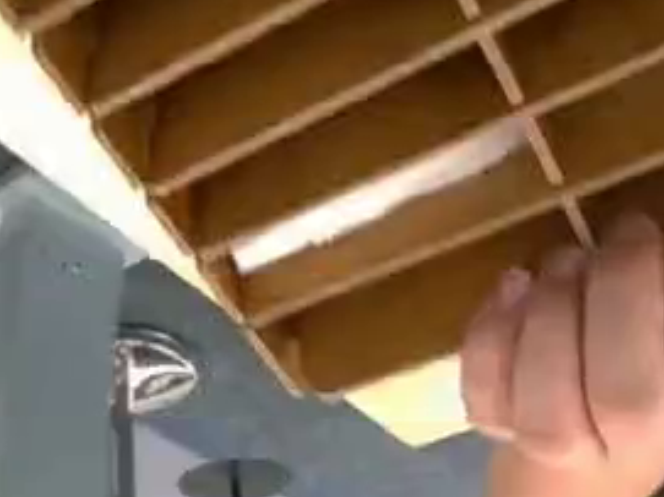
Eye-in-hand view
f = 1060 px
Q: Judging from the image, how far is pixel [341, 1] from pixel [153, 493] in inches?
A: I'd say 99.0 in.
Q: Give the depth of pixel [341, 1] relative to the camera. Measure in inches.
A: 11.1 in from the camera.
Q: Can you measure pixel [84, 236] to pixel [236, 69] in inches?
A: ~55.7 in
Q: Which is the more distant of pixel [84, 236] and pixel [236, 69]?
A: Probably pixel [84, 236].
